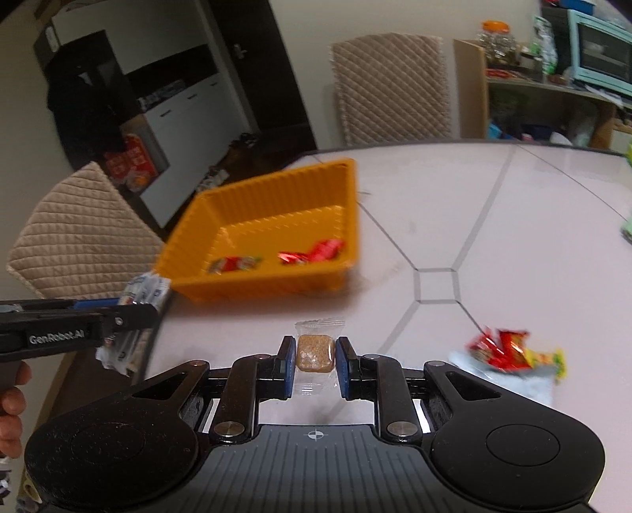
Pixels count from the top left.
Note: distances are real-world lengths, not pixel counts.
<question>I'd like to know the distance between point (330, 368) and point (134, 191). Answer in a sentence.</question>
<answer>The distance of point (330, 368) from point (134, 191) is about 229.8 cm.</answer>
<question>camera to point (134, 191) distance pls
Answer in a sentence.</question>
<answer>From the viewpoint of this photo, point (134, 191) is 185.5 cm away.</answer>
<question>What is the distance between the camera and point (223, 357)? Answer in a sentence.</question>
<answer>Point (223, 357) appears at a camera distance of 32.0 cm.</answer>
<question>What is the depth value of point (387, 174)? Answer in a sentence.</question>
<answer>The picture puts point (387, 174) at a depth of 48.5 cm.</answer>
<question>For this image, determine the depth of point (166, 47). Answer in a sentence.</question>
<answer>The range from the camera to point (166, 47) is 171.0 cm.</answer>
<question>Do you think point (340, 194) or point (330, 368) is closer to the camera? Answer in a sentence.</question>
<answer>Of point (340, 194) and point (330, 368), the shallower in depth is point (330, 368).</answer>
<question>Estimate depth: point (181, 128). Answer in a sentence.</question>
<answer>The estimated depth of point (181, 128) from the camera is 206.5 cm.</answer>
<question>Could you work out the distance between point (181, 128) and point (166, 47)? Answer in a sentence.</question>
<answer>The distance from point (181, 128) to point (166, 47) is 81.1 cm.</answer>
